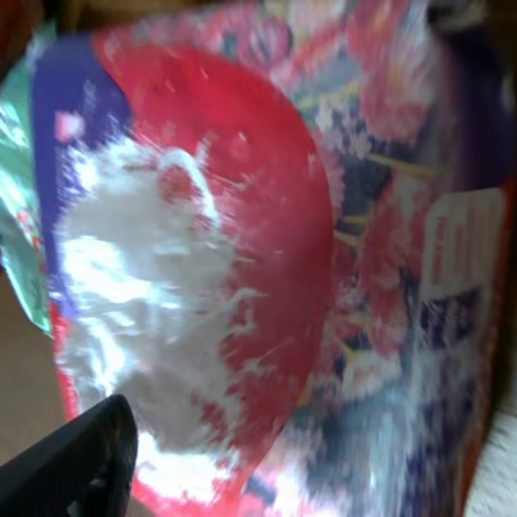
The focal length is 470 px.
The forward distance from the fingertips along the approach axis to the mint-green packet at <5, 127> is 8.1 centimeters.
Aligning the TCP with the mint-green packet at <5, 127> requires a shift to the left.
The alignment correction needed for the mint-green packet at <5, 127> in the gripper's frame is 10.4 centimeters to the left and 4.7 centimeters up.
